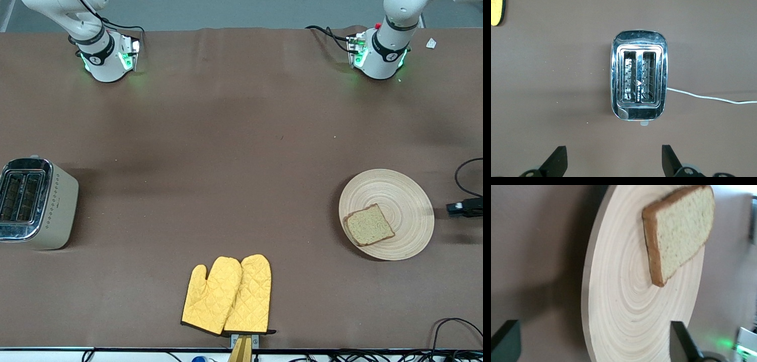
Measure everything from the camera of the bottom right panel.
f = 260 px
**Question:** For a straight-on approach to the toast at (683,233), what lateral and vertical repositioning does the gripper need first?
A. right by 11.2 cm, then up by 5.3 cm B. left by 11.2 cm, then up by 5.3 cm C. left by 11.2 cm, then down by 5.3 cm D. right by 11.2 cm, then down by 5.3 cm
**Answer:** A

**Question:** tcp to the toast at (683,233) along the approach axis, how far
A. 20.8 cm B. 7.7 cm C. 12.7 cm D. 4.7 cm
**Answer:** A

